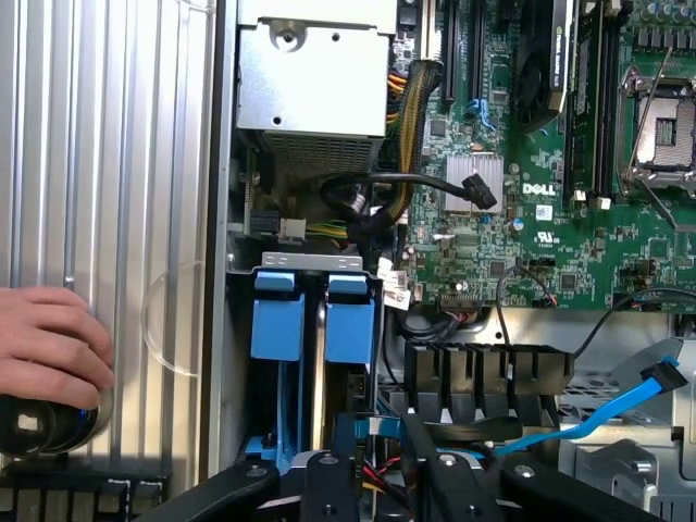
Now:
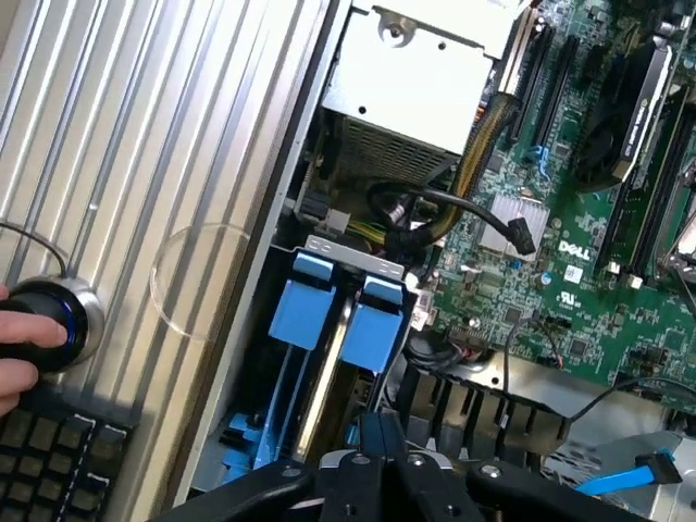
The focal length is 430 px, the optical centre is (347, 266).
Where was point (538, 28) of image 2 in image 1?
out of view
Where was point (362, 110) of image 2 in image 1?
[277, 120]
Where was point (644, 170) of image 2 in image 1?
[582, 93]
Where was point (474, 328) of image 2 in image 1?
[463, 292]
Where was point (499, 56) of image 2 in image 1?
[393, 30]
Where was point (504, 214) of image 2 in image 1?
[459, 175]
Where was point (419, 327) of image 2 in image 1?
[405, 307]
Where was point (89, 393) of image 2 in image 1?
[117, 456]
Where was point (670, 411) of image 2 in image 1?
[675, 316]
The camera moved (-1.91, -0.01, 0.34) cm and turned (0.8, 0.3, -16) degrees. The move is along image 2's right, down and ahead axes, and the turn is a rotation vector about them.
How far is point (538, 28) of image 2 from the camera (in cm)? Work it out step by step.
Match in image 1: out of view, so can't triangulate
Depth ≈ 32.1 cm
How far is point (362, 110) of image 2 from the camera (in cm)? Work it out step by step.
Match in image 1: (277, 120)
Lens distortion: small
Without the rotation = (277, 120) rotated by (-0.8, -0.3, 16) degrees = (317, 113)
Disparity in x = 317 - 362 = -45 px
Pixels from centre = 317 - 347 = -30 px
Depth = (focal length × move right - pixels from centre × move ahead) / disparity = (430 × (-1.91) - (-30) × 0.34) / (-45) = (-821.3 - (-10.2)) / (-45) = -811.1 / (-45) = 18.0 cm
